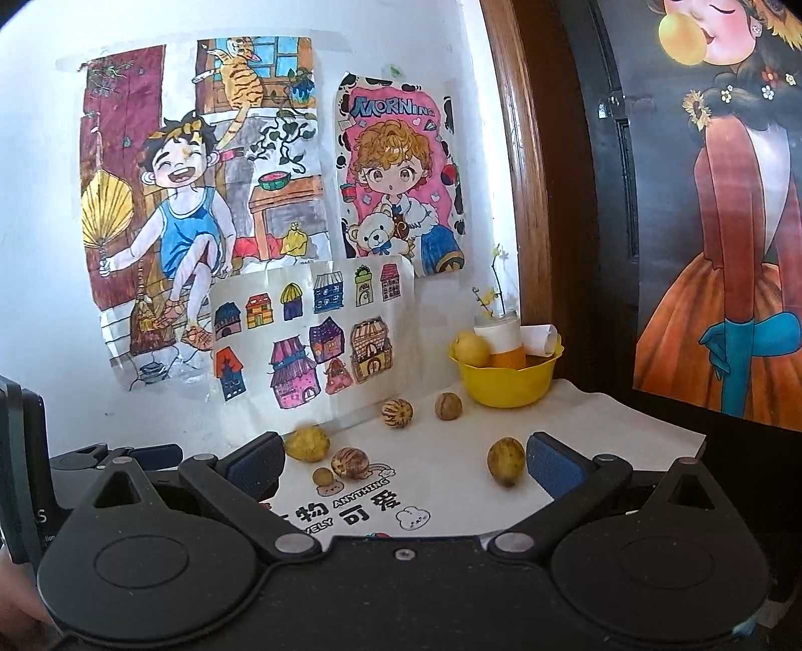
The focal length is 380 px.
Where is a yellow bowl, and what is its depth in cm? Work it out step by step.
Pixel: (494, 387)
Endpoints: (461, 377), (553, 372)
Apparent size = √((553 - 461)² + (377 - 372)²) = 92 px
Actual size ≈ 16.1 cm
Distance from the camera = focal length × actual size / apparent size = 380 × 16.1 / 92 = 66.5 cm
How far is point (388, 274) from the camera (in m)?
0.631
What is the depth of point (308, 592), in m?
0.045
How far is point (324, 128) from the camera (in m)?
0.514
